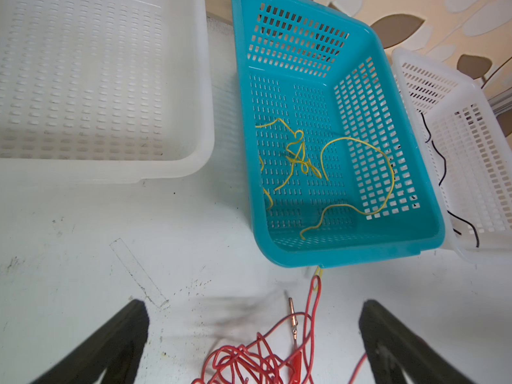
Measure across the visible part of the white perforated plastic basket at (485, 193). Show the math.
True span ≈ 35.0 cm
Opposite edges: (420, 55), (506, 262)
Apparent span = sqrt((506 - 420)^2 + (262 - 55)^2) = 224 px
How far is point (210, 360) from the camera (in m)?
0.235
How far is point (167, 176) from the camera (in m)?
0.175
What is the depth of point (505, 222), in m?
0.397
